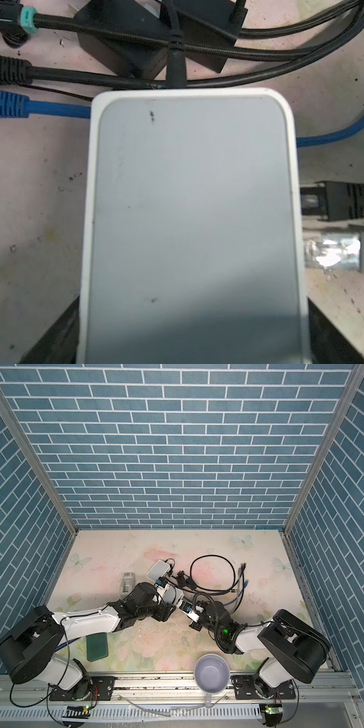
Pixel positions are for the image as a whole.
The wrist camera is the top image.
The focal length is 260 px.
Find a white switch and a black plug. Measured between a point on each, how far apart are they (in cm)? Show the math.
White switch: pixel (191, 221), depth ≈ 8.3 cm
Black plug: pixel (348, 199), depth ≈ 9.1 cm
Gap across the image ≈ 5.5 cm
Depth gap = 9.1 - 8.3 = 0.8 cm
Total distance = √(gap across the image² + depth gap²) = √(5.5² + 0.8²) = 5.6 cm
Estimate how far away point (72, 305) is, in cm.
8.5
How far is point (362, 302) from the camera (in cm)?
15.7
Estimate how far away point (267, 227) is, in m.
0.082
